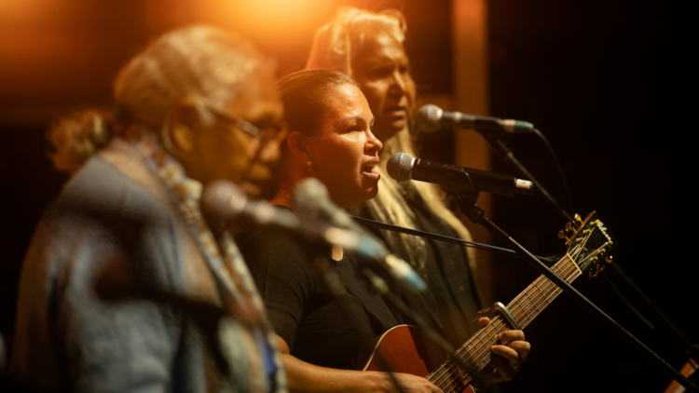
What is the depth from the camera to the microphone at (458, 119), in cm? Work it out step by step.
Edge pixels: (416, 122), (532, 123)
Actual size parallel to the image plane ≈ 22.0 cm
Apparent size = √((532 − 416)² + (123 − 122)²) = 116 px
Focal length ≈ 2280 px
Depth = focal length × actual size / apparent size = 2280 × 22.0 / 116 = 432.4 cm
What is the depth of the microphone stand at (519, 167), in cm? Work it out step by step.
Edge pixels: (483, 132), (570, 219)
Actual size parallel to the image plane ≈ 23.7 cm
Apparent size = √((570 − 483)² + (219 − 132)²) = 123 px
Depth = focal length × actual size / apparent size = 2280 × 23.7 / 123 = 439.3 cm
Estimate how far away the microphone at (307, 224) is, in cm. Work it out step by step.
Edge pixels: (201, 201), (426, 286)
Actual size parallel to the image plane ≈ 41.7 cm
Apparent size = √((426 − 201)² + (286 − 201)²) = 241 px
Depth = focal length × actual size / apparent size = 2280 × 41.7 / 241 = 394.5 cm
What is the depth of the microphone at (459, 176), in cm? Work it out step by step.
Edge pixels: (387, 162), (531, 194)
Actual size parallel to the image plane ≈ 27.0 cm
Apparent size = √((531 − 387)² + (194 − 162)²) = 148 px
Depth = focal length × actual size / apparent size = 2280 × 27.0 / 148 = 415.9 cm
